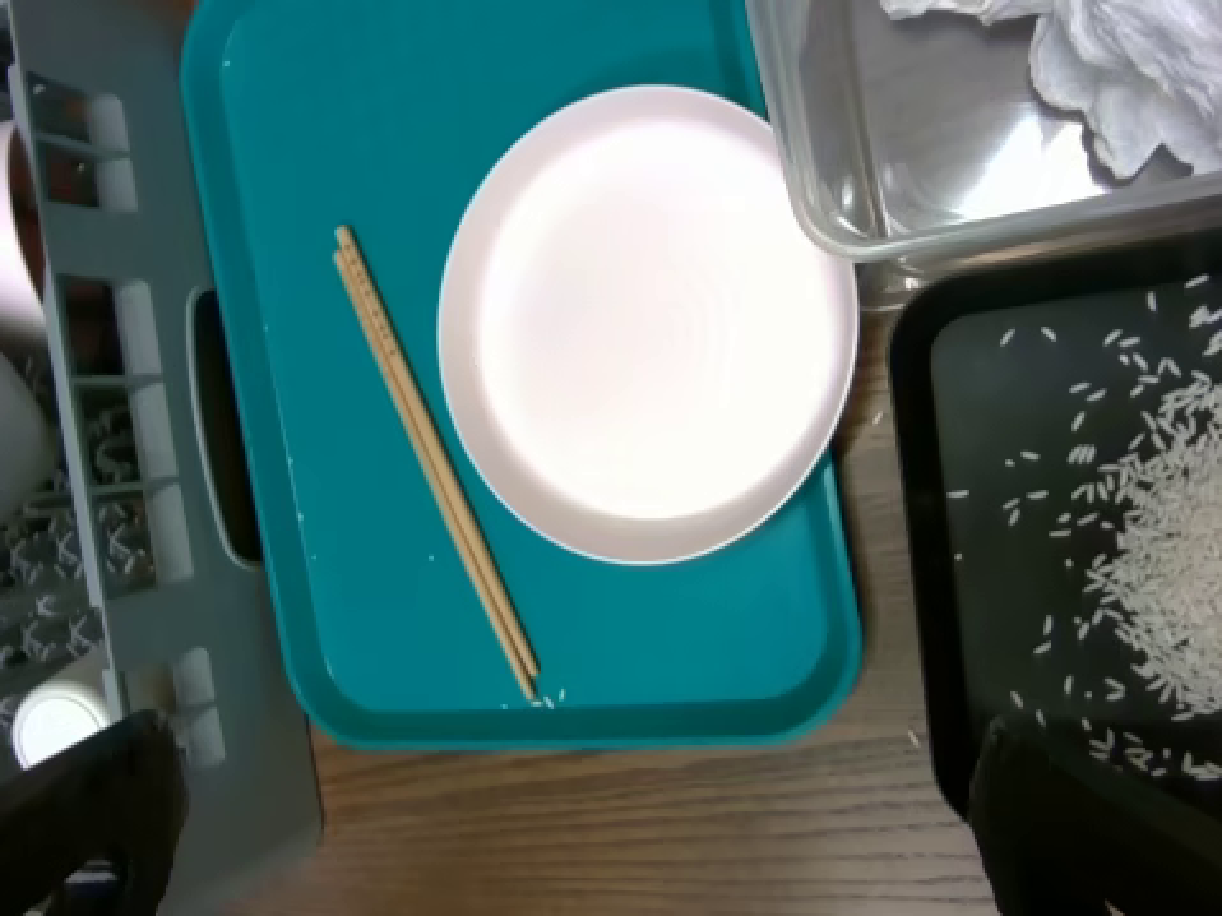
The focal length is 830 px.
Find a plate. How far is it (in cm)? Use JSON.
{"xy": [651, 327], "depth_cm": 34.8}
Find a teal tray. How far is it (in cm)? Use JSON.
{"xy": [363, 100], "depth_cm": 41.0}
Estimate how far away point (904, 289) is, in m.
0.303
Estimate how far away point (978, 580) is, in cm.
29.7
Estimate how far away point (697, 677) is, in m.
0.353
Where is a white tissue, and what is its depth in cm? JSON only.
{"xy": [1128, 54], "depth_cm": 22.7}
